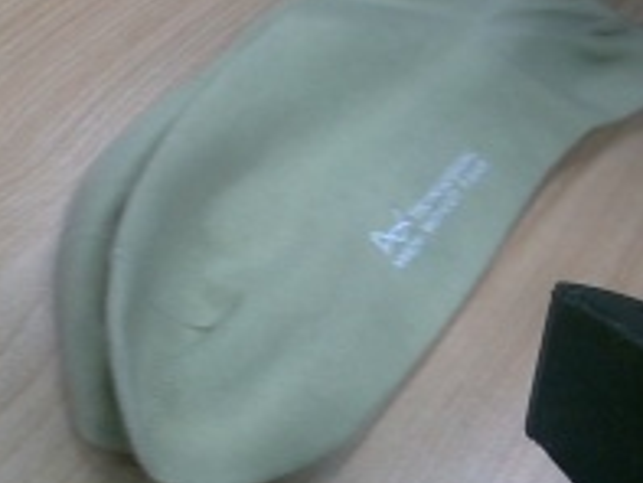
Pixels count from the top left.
The camera sees point 344,50 at a depth of 18 cm.
Taking point 367,295 as the reference, point 380,73 is farther away by 3 cm.
The depth of point 419,99 is 19 cm.
The pale green cotton ankle socks at 331,213 lies at a distance from point 419,99 of about 4 cm.
From where the picture was taken, point 17,220 is about 15 cm away.
